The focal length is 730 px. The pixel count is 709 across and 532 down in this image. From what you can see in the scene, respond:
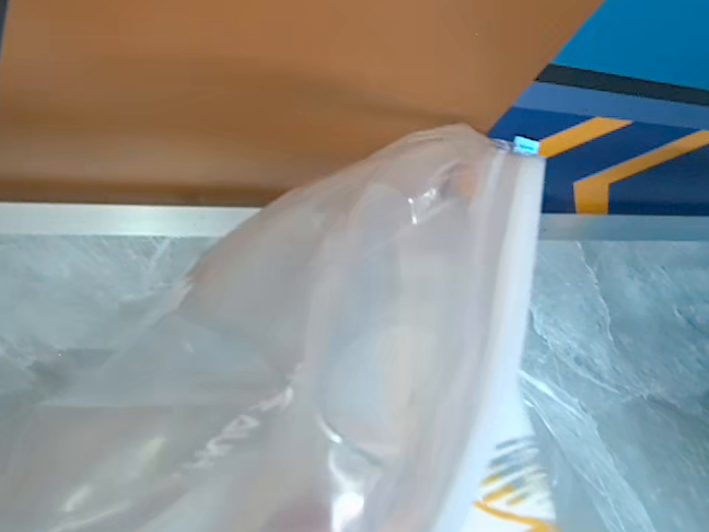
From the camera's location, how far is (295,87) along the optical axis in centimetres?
25.9

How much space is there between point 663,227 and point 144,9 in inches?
13.21

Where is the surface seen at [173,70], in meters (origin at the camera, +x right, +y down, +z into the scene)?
(-0.059, -0.060, 0.234)

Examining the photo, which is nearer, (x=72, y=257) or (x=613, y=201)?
(x=72, y=257)

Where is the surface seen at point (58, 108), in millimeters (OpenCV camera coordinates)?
(-96, -48, 232)

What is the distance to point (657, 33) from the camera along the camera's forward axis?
299mm

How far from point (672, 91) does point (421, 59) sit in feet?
0.478

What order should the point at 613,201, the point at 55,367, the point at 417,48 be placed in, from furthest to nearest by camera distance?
the point at 613,201
the point at 417,48
the point at 55,367

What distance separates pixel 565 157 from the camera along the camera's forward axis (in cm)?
36.6

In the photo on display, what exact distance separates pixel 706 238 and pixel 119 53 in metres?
0.372

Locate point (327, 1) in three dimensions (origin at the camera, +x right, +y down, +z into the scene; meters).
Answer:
(-0.009, -0.079, 0.227)

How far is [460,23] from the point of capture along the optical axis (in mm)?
256

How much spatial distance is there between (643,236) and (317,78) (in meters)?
0.243

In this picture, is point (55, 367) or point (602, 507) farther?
point (602, 507)

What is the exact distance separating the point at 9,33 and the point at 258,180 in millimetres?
120

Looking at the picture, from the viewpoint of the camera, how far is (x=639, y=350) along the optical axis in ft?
1.160

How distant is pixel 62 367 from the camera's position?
22.3 cm

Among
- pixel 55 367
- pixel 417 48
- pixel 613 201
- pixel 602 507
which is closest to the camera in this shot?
pixel 55 367

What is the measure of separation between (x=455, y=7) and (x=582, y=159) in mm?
151

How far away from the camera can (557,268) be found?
355mm

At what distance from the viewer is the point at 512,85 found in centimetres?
30.0

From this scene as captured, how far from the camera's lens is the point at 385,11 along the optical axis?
238 millimetres
